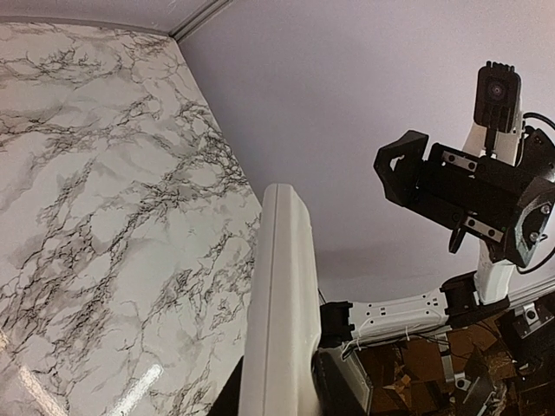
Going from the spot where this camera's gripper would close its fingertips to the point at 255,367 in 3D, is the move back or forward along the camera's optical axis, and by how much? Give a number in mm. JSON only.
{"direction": "back", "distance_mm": 29}

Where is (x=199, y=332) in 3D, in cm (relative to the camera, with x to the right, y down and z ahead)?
(-12.8, 18.1, 41.0)

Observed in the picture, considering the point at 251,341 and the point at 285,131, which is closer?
the point at 251,341

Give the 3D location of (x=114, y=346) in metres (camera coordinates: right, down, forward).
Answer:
(-0.202, 0.159, 0.287)

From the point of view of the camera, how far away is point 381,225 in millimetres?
682

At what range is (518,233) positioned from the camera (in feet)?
0.429

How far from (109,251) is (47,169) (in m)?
0.135

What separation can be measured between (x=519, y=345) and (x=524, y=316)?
0.090 m

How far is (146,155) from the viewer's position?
44.0cm

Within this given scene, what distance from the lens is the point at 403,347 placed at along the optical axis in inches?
83.50

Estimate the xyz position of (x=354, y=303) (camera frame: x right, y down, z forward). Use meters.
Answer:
(0.138, 0.174, 0.538)

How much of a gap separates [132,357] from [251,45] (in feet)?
2.200

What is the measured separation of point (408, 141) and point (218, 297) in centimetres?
39.3

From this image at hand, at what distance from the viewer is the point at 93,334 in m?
0.269

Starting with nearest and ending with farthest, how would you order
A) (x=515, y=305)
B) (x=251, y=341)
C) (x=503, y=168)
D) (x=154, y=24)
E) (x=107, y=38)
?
(x=251, y=341) → (x=503, y=168) → (x=107, y=38) → (x=154, y=24) → (x=515, y=305)

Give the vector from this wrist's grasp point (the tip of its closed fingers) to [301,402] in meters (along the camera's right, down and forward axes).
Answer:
(0.003, -0.010, -0.035)

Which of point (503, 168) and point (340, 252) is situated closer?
point (503, 168)

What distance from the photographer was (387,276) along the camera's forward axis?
72.4cm

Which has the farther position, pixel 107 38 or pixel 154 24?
pixel 154 24

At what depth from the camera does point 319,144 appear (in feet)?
2.163

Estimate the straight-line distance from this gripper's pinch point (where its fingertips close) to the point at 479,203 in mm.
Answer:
207

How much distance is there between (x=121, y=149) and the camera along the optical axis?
39.9cm

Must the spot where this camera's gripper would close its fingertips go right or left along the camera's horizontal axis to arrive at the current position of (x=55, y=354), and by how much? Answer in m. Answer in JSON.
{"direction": "left", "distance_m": 0.243}

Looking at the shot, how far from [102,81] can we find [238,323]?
1.586ft

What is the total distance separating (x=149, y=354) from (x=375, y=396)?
2.094m

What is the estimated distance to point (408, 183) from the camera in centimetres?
23.0

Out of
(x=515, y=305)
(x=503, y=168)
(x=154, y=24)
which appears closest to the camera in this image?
(x=503, y=168)
